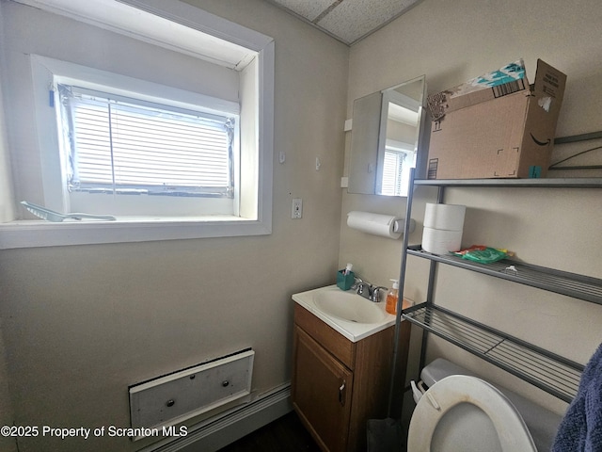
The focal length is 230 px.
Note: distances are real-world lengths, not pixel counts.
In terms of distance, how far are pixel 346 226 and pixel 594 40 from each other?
121 centimetres

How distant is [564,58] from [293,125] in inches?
42.4

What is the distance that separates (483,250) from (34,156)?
1796mm

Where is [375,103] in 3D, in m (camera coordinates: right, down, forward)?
(0.42, -0.70, 1.32)

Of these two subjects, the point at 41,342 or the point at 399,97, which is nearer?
the point at 41,342

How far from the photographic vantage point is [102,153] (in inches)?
42.9

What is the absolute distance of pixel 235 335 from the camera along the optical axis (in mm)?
1292

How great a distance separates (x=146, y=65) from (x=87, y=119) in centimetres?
37

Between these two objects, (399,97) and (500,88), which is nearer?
(500,88)

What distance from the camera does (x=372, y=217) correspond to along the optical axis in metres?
1.29

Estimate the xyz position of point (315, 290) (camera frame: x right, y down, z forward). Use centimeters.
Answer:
(9, 40, 144)

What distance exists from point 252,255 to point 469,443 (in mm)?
1109

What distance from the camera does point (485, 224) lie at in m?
0.95

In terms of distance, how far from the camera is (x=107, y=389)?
1018 mm

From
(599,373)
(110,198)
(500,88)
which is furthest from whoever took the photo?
(110,198)

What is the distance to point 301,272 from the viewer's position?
58.8 inches

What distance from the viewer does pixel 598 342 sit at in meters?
0.72

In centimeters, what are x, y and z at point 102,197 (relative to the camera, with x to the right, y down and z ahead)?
(-95, -14, 111)

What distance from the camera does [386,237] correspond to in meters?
1.33

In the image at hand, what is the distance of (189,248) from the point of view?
112 cm

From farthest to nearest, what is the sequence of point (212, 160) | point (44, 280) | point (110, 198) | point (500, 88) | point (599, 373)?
point (212, 160) → point (110, 198) → point (44, 280) → point (500, 88) → point (599, 373)

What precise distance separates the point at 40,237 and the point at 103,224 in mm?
183
